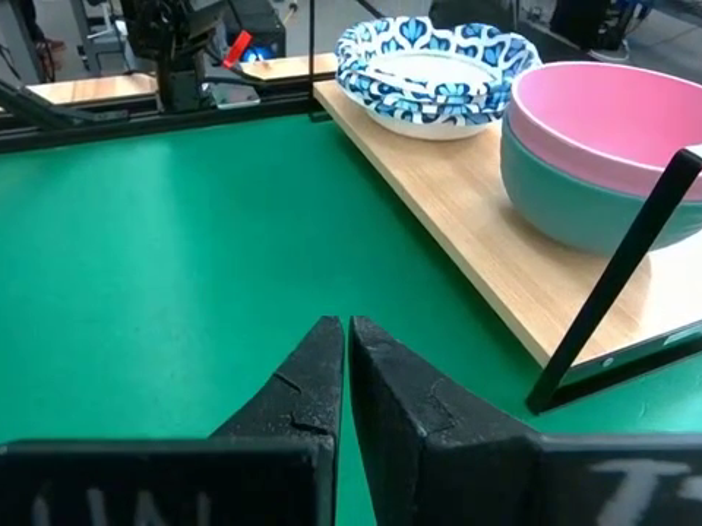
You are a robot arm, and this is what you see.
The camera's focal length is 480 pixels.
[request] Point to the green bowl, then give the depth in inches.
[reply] (576,205), 11.6 in
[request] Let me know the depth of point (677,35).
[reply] 126.8 in
